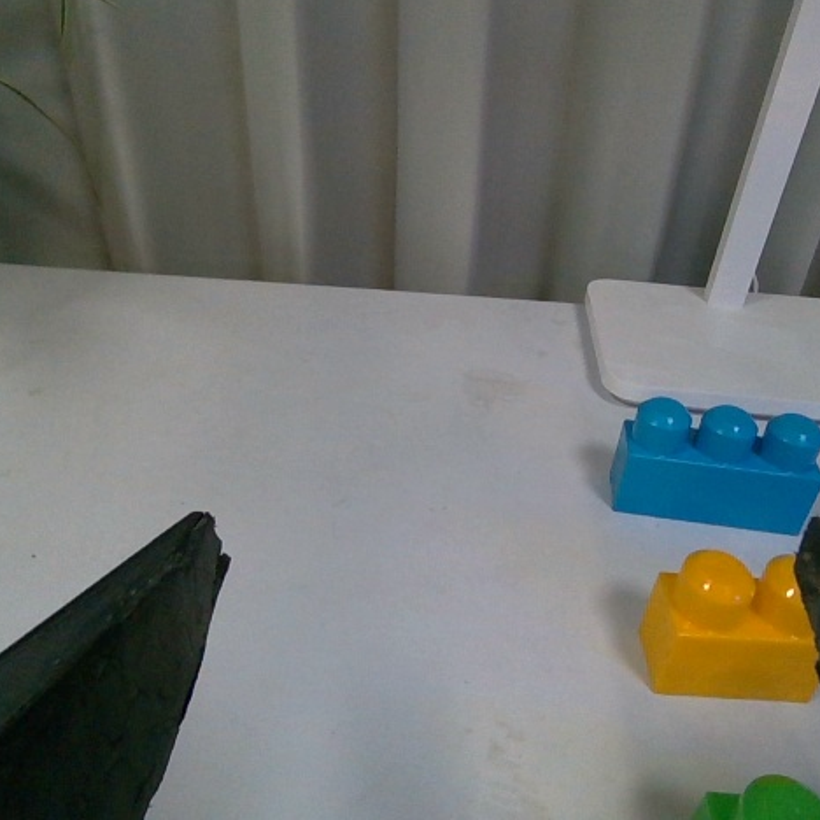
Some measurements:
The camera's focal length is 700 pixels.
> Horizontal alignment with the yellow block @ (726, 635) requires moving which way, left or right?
right
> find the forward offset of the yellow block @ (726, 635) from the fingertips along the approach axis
~10.0 centimeters
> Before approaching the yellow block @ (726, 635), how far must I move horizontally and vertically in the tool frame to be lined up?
right 9.6 centimeters, down 13.2 centimeters
